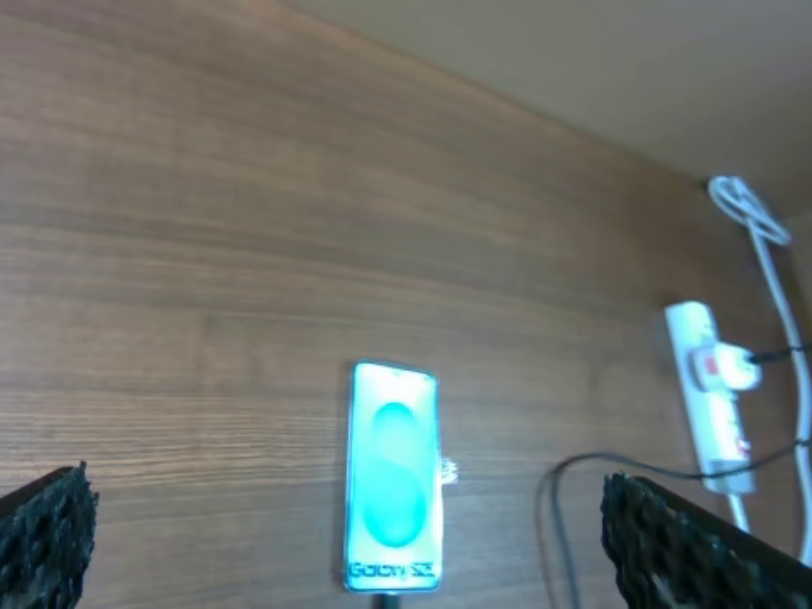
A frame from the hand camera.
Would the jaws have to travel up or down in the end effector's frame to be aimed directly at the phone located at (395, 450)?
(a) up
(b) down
b
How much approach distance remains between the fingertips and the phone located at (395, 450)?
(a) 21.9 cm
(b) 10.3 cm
a
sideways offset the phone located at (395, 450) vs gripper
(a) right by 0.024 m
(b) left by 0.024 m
a
